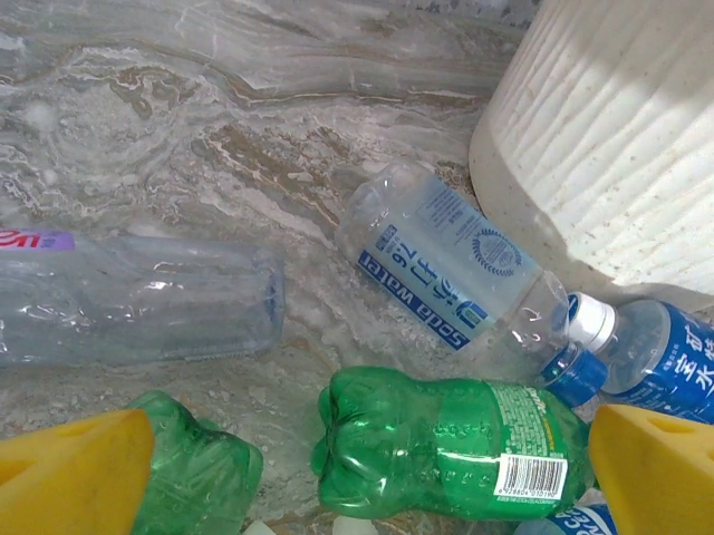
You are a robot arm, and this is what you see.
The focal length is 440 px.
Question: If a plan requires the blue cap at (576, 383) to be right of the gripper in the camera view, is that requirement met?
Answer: yes

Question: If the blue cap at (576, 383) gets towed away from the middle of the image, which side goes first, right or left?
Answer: right

